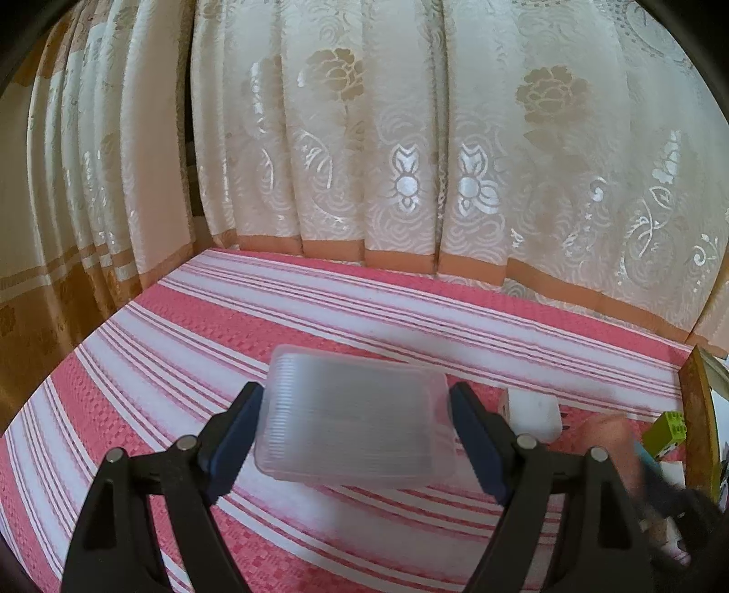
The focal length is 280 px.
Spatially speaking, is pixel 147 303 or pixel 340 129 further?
pixel 147 303

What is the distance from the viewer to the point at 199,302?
0.307 m

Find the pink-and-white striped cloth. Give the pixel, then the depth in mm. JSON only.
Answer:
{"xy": [182, 347], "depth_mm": 241}

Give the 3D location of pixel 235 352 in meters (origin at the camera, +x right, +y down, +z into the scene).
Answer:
(-0.111, 0.038, 0.238)

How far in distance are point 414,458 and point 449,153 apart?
0.279m

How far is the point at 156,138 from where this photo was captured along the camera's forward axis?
26.7cm

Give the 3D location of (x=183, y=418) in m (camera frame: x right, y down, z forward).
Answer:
(-0.134, 0.083, 0.175)

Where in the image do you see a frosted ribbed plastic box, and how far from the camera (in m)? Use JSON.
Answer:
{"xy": [356, 431], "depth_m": 0.090}

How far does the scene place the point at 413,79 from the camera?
0.206m

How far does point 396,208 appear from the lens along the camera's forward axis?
31.1 centimetres

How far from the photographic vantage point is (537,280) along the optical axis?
0.312m

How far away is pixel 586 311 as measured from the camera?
29.0 cm

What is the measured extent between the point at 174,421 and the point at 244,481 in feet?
0.265

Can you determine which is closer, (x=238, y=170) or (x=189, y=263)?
(x=238, y=170)

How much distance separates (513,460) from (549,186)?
318 millimetres

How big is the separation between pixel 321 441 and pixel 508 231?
0.307m

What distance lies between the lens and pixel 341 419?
0.304ft

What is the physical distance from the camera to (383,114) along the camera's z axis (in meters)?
0.239

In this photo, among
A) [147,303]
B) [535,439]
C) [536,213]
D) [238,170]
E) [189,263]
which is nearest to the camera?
[535,439]
